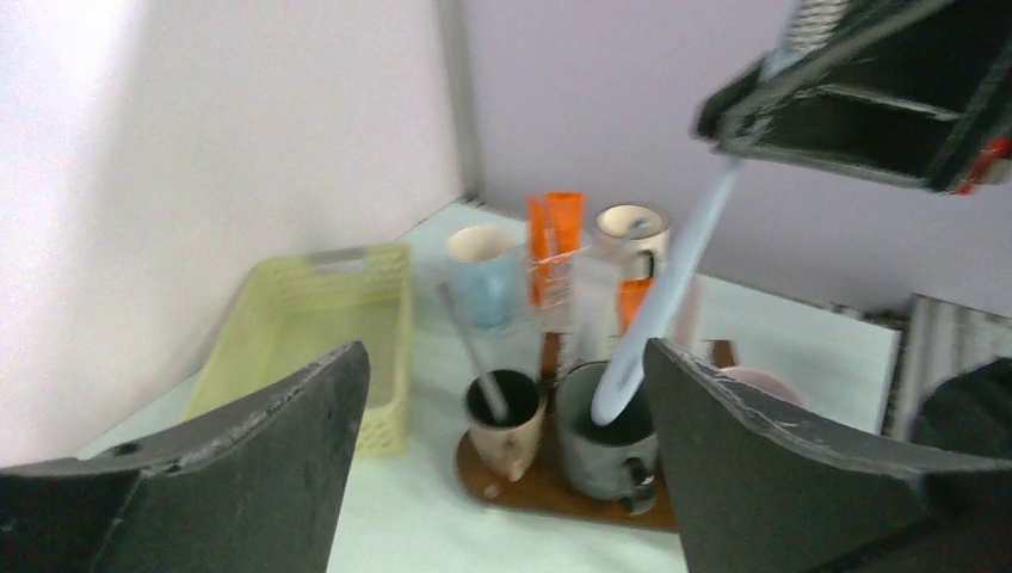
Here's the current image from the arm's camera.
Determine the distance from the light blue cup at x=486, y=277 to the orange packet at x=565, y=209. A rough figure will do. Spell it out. Thirteen centimetres
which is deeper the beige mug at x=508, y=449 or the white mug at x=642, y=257 The white mug
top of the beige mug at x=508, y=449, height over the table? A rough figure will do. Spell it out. Eleven centimetres
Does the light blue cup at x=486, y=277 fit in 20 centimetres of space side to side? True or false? True
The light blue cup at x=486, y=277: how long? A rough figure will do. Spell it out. Thirteen centimetres
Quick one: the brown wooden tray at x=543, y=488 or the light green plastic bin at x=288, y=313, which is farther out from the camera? The light green plastic bin
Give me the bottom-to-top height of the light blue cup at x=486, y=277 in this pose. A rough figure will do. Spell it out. Twelve centimetres
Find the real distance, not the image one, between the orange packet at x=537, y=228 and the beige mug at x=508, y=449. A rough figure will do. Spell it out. Twenty-nine centimetres
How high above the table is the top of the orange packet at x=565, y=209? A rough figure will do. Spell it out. Sixteen centimetres
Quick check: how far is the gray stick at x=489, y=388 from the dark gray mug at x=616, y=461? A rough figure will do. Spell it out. Twelve centimetres
